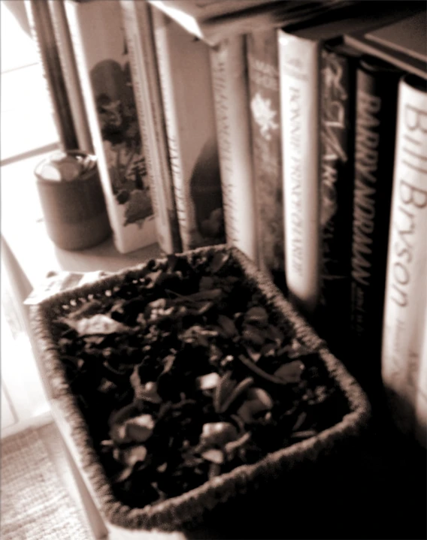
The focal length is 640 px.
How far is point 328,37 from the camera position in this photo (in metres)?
0.40

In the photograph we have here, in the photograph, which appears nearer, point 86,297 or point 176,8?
point 176,8

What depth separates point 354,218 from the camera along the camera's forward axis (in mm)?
429

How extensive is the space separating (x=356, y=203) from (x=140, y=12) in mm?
262

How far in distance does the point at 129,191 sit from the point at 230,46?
245 millimetres

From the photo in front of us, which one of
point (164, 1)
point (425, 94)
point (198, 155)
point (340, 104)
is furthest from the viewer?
point (198, 155)

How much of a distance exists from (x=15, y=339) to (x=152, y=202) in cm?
72

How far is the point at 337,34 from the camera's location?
0.40 m

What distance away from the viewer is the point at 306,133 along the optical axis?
1.41 feet

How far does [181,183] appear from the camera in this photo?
0.60 metres

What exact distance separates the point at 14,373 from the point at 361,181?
1.09 meters

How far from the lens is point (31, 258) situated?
74 cm

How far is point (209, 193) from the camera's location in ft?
1.99

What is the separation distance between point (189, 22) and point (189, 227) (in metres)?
0.23

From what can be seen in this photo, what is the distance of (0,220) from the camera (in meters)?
0.81

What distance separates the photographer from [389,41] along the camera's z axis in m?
0.36

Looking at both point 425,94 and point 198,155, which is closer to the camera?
point 425,94

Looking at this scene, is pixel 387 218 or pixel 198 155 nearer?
pixel 387 218

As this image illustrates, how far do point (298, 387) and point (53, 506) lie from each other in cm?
88

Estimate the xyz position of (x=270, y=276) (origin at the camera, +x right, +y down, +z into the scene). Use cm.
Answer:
(5, 1, 57)

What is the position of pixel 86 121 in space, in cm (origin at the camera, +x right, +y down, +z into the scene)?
(-15, -18, 76)

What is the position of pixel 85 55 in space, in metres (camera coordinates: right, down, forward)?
(-0.12, -0.20, 0.59)

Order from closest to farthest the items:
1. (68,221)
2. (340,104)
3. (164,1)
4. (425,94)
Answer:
(425,94) < (340,104) < (164,1) < (68,221)
